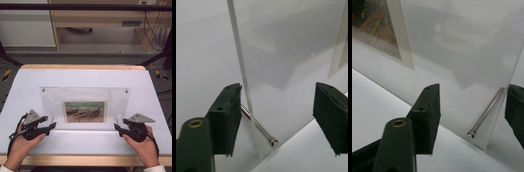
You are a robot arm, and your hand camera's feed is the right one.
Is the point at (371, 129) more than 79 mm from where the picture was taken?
yep
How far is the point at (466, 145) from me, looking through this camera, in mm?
137 mm
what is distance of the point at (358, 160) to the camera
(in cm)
6.5 cm
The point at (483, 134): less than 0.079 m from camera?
nope
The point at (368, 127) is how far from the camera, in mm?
165 mm
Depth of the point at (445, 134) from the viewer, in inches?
5.8 in
